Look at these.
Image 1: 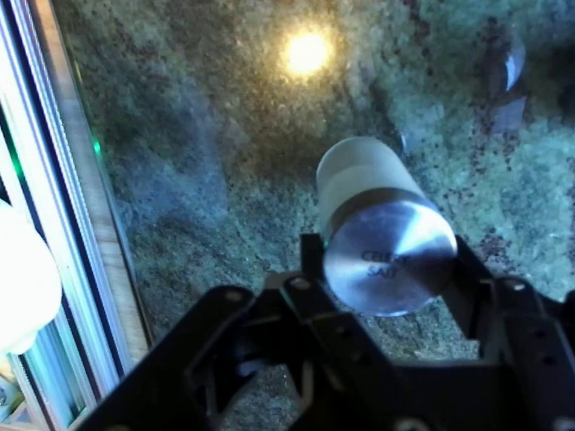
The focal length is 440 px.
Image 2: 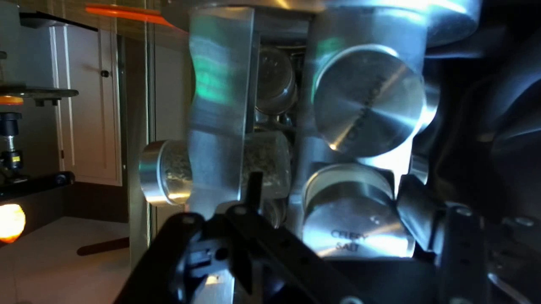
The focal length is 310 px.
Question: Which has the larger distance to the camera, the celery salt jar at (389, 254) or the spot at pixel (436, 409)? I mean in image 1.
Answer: celery salt jar at (389, 254)

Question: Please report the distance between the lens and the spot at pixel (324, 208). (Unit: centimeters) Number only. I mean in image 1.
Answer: 16.6

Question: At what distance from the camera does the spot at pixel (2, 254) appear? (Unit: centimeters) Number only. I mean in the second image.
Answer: 259.2

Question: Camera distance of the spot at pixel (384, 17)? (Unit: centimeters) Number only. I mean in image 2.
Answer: 14.7

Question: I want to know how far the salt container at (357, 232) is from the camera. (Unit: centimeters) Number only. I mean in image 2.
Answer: 13.4

